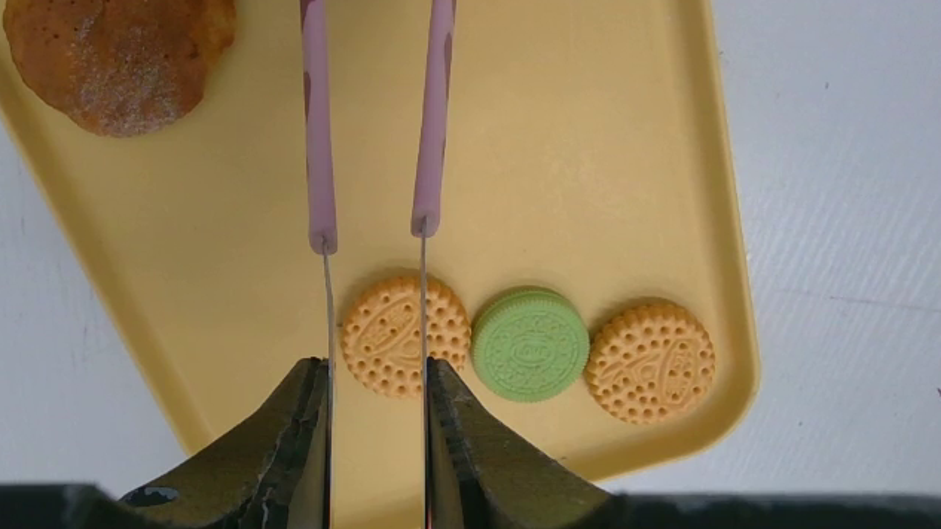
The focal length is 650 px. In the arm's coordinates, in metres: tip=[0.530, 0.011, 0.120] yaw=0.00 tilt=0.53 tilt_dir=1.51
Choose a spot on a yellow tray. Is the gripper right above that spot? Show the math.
Yellow tray: pixel (590, 205)
Spot straight below the gripper: (377, 255)
Gap right in the picture ~ 0.077 m
Gap up in the picture ~ 0.018 m
Picture right, in the arm's axes = (cos(yaw), sin(yaw)) = (cos(0.00), sin(0.00)) = (1.000, 0.000)
Picture up, in the arm's axes = (-sin(yaw), cos(yaw)) = (0.000, 1.000)
Move = gap right * picture right + gap up * picture up = 0.077 * (1.000, 0.000) + 0.018 * (0.000, 1.000) = (0.077, 0.018) m
Goal = tip + move = (0.530, 0.011) + (0.077, 0.018) = (0.607, 0.029) m
Distance to move = sqrt(0.077**2 + 0.018**2) = 0.079 m
Lined up (within 0.02 m)? 0.079 >= 0.02, so no
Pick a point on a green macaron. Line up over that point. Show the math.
Green macaron: pixel (529, 343)
Spot straight below the gripper: (377, 255)
Gap right in the picture ~ 0.058 m
Gap up in the picture ~ -0.034 m
Picture right, in the arm's axes = (cos(yaw), sin(yaw)) = (cos(0.00), sin(0.00)) = (1.000, 0.000)
Picture up, in the arm's axes = (-sin(yaw), cos(yaw)) = (0.000, 1.000)
Move = gap right * picture right + gap up * picture up = 0.058 * (1.000, 0.000) + (-0.034) * (0.000, 1.000) = (0.058, -0.034) m
Goal = tip + move = (0.530, 0.011) + (0.058, -0.034) = (0.588, -0.023) m
Distance to move = sqrt(0.058**2 + (-0.034)**2) = 0.067 m
Lined up before the move (within 0.02 m)? 0.067 >= 0.02, so no
